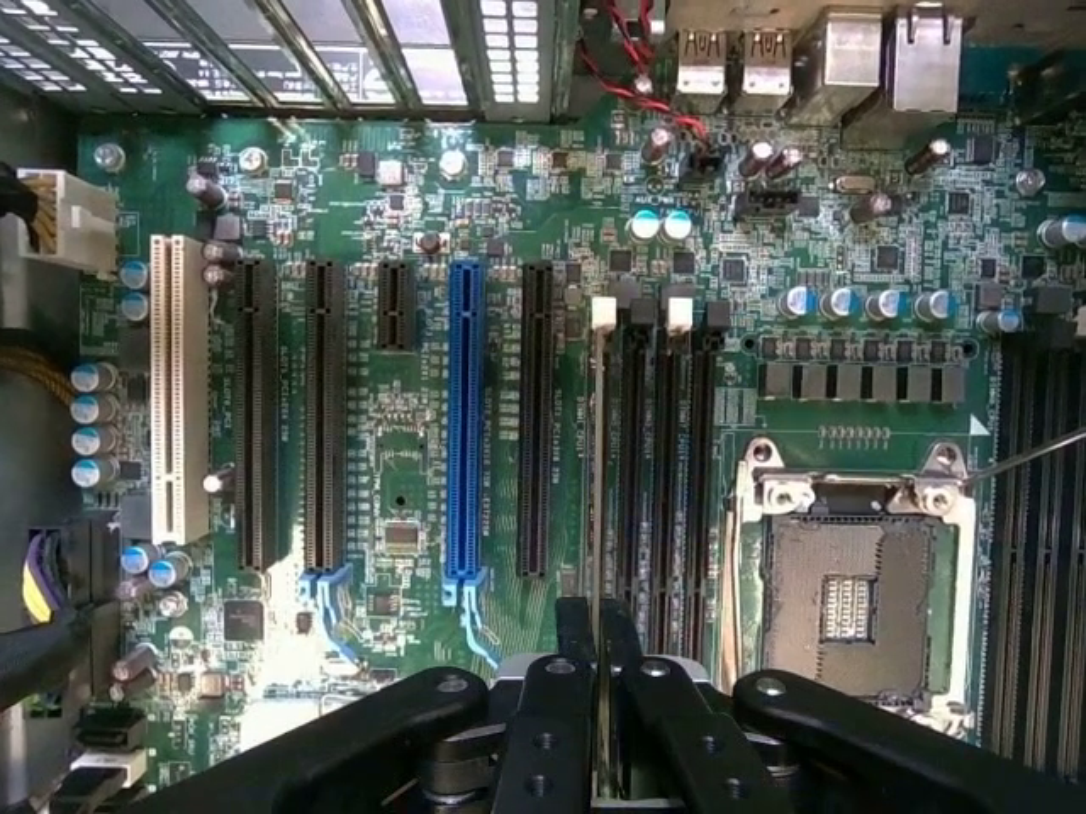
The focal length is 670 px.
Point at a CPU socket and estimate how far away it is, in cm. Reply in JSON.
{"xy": [849, 594], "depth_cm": 20.0}
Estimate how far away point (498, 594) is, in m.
0.202
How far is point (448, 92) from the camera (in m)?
0.181
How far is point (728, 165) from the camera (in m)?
0.195
